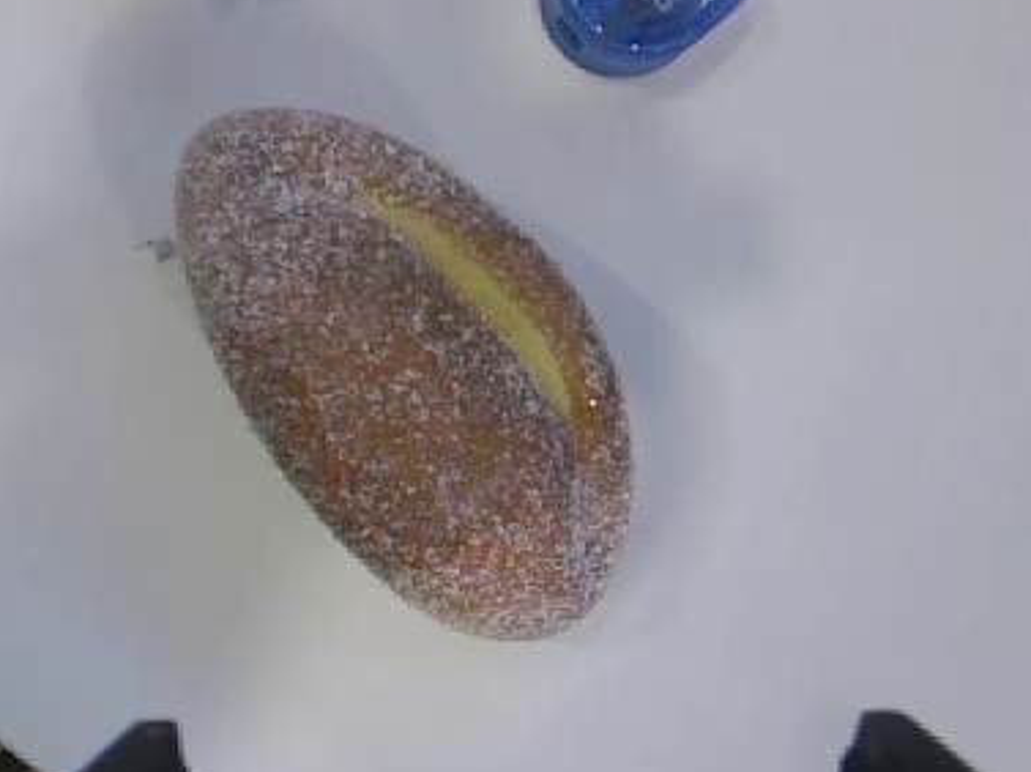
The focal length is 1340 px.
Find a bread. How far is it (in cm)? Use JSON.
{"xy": [414, 359], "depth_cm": 22.5}
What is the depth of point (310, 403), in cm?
22.5
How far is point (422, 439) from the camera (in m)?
0.23
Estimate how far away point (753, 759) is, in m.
0.31
